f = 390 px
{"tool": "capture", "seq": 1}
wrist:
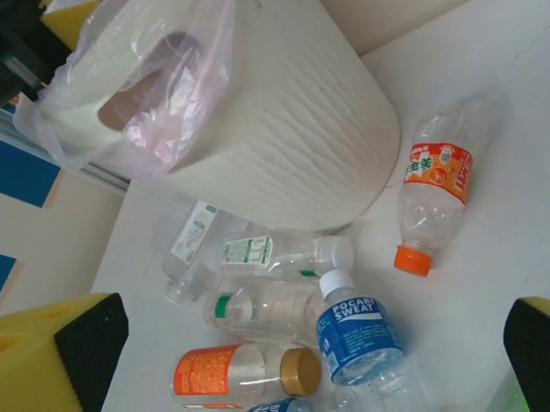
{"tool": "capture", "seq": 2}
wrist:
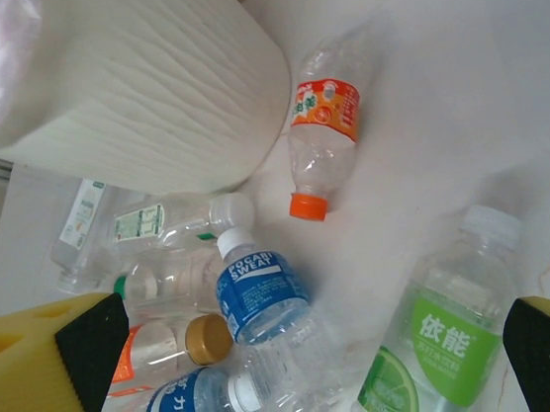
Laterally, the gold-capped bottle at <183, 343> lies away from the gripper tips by 11.1cm to the left.
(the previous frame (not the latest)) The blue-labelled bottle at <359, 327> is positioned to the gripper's right.
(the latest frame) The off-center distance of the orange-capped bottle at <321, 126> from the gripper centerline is 0.6cm to the right.
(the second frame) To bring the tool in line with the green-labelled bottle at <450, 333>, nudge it right.
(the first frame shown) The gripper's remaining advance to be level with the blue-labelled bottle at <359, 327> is 14.7cm.
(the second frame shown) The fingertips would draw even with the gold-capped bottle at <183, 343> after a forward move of 16.1cm.
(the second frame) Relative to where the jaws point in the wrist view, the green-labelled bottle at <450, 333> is 9.6cm down.
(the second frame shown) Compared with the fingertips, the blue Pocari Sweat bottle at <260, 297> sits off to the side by 3.8cm to the left.
